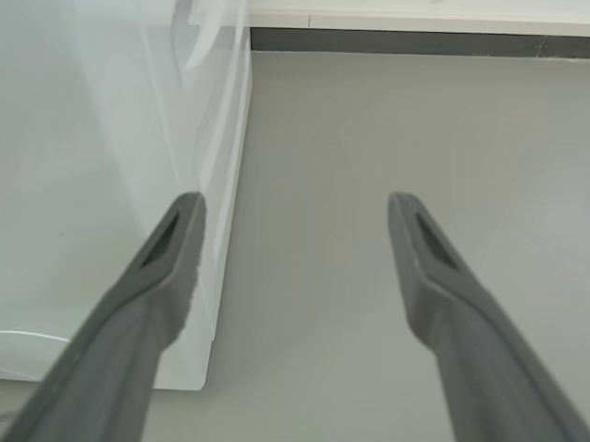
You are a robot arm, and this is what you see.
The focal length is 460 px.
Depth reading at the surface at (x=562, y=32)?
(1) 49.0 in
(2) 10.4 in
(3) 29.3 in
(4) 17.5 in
3

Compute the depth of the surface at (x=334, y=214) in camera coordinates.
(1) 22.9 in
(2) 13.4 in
1

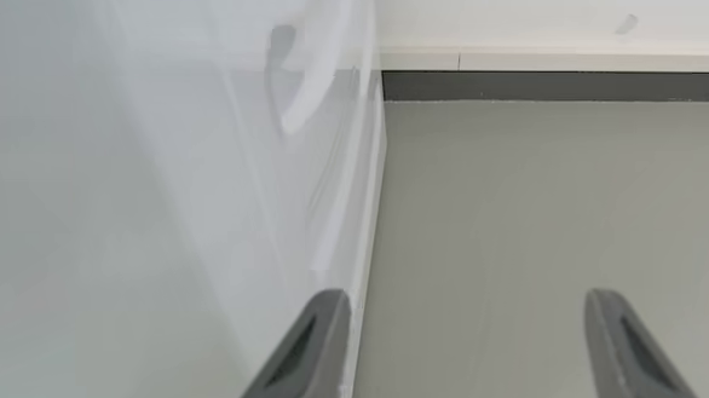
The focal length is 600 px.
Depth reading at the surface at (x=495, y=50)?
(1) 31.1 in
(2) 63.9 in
1

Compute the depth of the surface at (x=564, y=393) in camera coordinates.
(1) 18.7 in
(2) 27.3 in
1

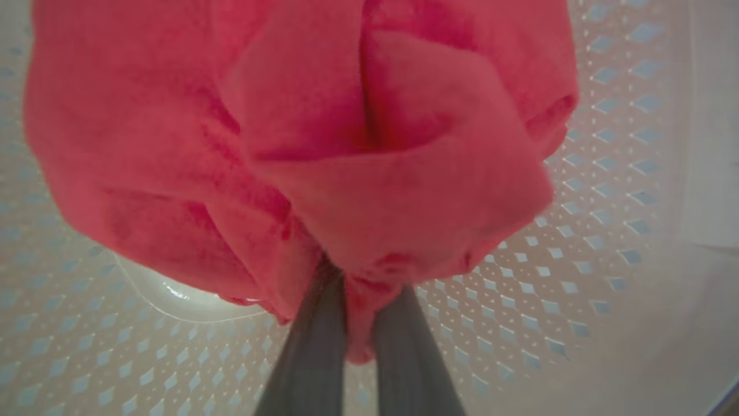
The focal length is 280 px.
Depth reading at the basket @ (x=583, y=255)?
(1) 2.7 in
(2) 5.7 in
2

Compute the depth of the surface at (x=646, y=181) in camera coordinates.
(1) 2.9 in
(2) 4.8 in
2

